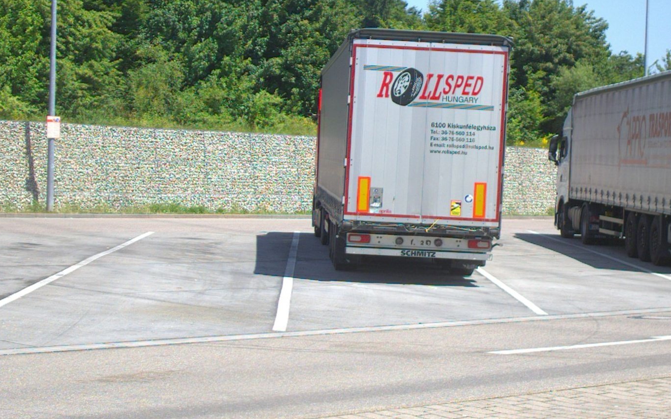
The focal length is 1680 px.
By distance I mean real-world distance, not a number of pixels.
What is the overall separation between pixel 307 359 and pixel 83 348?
2478mm

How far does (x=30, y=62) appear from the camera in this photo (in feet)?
168

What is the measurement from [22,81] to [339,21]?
14331mm

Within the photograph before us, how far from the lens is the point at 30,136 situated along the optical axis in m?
48.2

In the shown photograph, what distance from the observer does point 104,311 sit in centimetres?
2028

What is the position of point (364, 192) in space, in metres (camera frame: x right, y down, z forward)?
(0.47, -0.27, 26.82)

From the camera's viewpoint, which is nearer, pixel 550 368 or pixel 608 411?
pixel 608 411

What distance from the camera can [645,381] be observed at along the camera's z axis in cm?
1282

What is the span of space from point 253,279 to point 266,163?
28.6 metres

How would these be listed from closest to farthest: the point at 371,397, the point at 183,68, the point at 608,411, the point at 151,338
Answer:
the point at 608,411
the point at 371,397
the point at 151,338
the point at 183,68

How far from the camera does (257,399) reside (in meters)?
12.3

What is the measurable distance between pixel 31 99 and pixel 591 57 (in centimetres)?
2921

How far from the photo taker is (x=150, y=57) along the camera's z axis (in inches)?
2209

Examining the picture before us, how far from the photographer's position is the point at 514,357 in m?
16.0

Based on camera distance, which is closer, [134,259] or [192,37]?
[134,259]

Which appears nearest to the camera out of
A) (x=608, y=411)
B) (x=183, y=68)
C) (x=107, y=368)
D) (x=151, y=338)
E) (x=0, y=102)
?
(x=608, y=411)

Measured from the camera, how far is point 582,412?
36.1 feet

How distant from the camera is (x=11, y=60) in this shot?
5153 centimetres

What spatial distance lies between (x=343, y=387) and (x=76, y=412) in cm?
247

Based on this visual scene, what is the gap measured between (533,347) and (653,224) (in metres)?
20.1

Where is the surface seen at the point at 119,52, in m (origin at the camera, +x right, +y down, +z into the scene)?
(-6.91, -5.01, 53.64)

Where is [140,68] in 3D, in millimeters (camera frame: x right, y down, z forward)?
(-6489, -4673, 55865)

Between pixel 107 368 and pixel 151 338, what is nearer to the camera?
pixel 107 368
